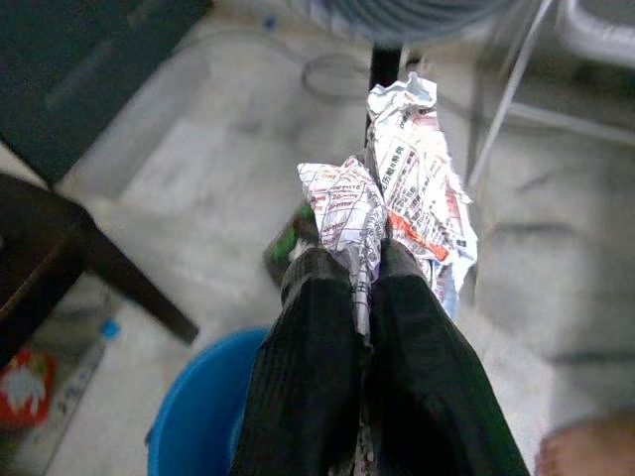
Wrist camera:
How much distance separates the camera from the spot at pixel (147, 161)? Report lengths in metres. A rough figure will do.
0.97 metres
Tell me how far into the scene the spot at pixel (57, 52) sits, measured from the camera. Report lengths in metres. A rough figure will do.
0.84 metres
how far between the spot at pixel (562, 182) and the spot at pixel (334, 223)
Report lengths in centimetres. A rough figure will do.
97 centimetres
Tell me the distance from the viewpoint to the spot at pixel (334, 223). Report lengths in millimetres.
94 millimetres
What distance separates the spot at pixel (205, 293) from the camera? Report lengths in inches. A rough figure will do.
32 inches
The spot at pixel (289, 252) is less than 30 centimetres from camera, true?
no
